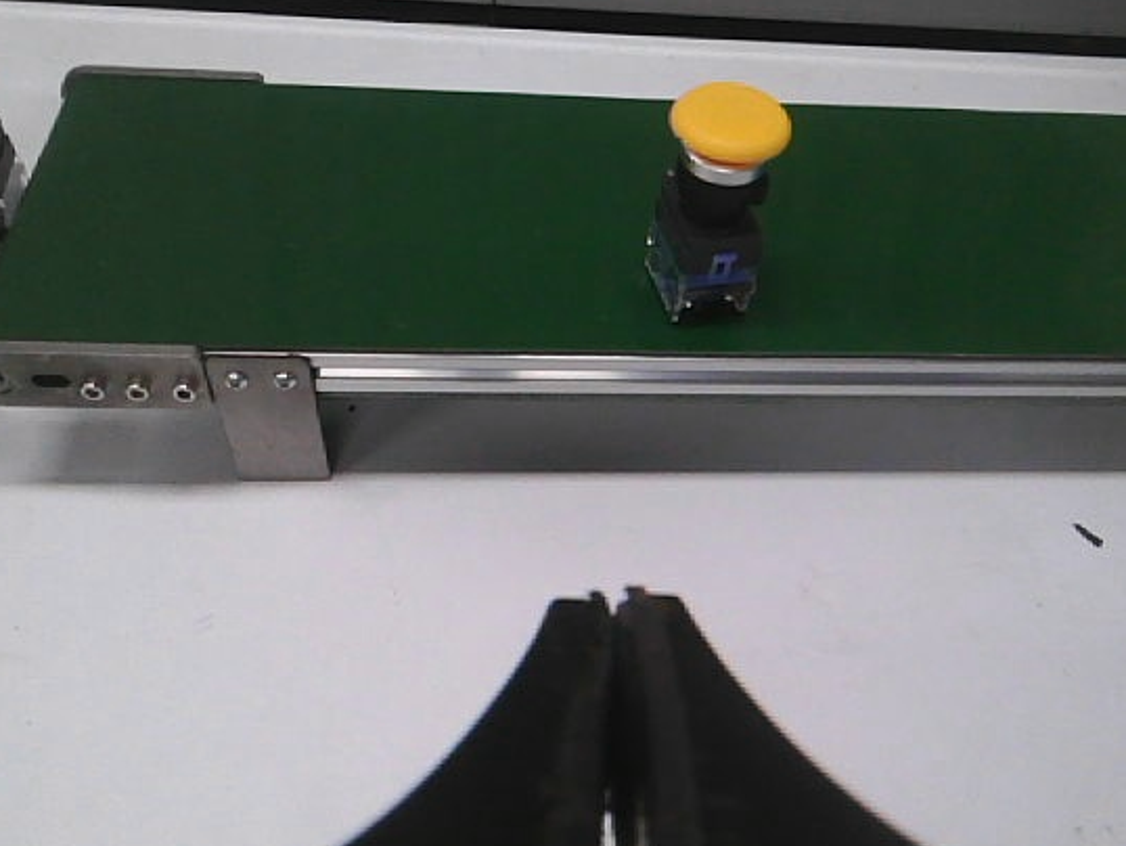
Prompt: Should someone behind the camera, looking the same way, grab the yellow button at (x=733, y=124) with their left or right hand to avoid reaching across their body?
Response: right

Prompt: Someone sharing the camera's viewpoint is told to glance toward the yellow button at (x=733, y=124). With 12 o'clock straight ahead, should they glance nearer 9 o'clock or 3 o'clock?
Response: 3 o'clock

